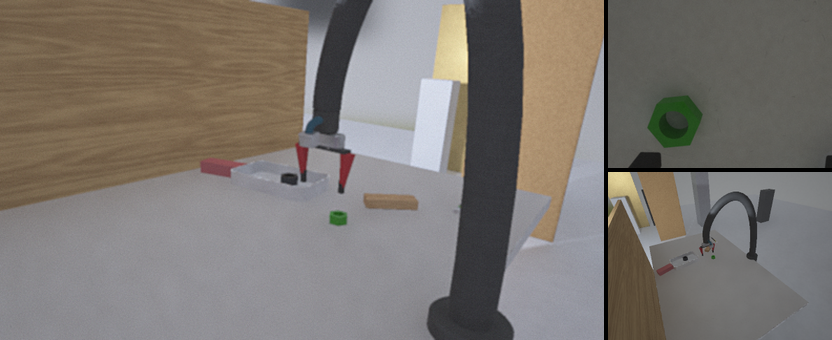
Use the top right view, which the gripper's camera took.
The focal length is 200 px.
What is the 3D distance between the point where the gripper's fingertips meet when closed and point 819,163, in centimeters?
9.4

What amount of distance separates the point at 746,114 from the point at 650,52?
0.276 ft

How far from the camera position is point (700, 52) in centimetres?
14.3

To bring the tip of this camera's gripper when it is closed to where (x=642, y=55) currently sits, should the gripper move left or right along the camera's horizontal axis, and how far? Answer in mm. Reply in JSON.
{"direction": "left", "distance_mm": 68}

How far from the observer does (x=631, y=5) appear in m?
0.14

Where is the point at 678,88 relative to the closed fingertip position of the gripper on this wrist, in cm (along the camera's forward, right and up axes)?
(5.3, -4.2, 3.4)

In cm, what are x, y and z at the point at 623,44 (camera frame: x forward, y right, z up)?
(14.3, -7.0, 2.8)

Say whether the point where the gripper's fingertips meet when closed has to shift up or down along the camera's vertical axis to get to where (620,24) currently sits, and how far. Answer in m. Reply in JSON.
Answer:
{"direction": "up", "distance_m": 0.080}

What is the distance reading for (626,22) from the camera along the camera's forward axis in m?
0.14

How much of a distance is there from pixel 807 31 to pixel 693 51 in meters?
0.08

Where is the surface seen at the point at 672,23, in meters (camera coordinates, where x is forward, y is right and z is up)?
(0.140, -0.034, 0.043)

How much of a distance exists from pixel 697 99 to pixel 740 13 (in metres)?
0.07

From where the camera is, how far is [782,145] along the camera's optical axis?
0.509 feet

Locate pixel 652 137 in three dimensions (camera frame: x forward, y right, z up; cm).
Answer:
(15.6, -5.3, -4.2)

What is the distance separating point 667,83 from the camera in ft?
0.48

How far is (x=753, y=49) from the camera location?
142 millimetres

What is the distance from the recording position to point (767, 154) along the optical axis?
0.16 meters

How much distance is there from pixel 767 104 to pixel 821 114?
0.04 m

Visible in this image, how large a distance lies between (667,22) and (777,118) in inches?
4.24

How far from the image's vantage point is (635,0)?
13.7cm

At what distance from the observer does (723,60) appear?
5.66 inches

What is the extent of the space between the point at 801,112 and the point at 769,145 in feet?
0.12
